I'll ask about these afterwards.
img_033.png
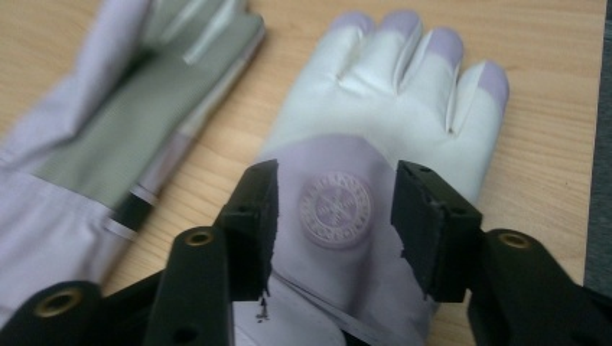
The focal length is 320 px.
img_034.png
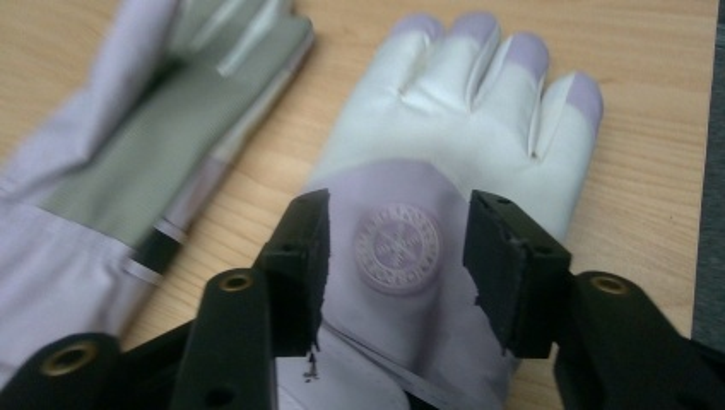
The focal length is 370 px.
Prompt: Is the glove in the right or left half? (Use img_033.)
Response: Left

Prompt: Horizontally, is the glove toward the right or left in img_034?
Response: Left

